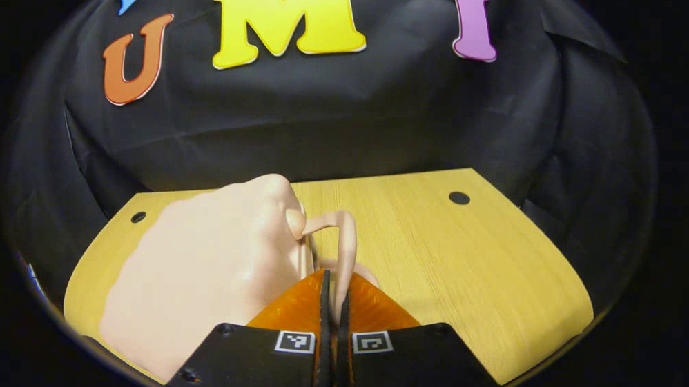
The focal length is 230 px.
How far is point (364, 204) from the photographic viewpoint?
1.534 feet

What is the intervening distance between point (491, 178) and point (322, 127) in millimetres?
563

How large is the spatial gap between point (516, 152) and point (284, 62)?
28.53 inches

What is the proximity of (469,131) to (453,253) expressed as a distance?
40.3cm

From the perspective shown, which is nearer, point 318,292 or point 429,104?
point 318,292

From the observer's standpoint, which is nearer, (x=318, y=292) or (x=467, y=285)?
(x=318, y=292)

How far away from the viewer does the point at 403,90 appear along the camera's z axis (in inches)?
17.24

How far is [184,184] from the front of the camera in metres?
0.521

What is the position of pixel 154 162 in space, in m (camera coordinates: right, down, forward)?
(-0.556, -0.093, 0.463)

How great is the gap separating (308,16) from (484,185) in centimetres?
62.3

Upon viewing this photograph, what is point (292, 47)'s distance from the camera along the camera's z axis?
1.180ft

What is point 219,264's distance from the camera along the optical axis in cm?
11.2

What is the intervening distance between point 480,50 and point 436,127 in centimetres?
28.0

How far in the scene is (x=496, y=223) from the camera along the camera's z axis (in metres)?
0.374

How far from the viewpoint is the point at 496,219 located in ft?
1.260

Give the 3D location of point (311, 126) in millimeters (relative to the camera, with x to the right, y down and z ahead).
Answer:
(-75, -171, 472)

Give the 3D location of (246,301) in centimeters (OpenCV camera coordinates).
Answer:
(-5.1, 6.7, 9.7)

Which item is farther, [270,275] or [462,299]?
[462,299]

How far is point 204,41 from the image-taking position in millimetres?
310

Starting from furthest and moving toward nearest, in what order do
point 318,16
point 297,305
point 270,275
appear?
point 318,16 → point 270,275 → point 297,305

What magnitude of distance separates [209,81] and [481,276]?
0.689m

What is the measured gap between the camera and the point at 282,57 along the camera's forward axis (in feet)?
1.214

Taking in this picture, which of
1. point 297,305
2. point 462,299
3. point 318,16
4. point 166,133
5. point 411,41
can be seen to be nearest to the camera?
point 297,305
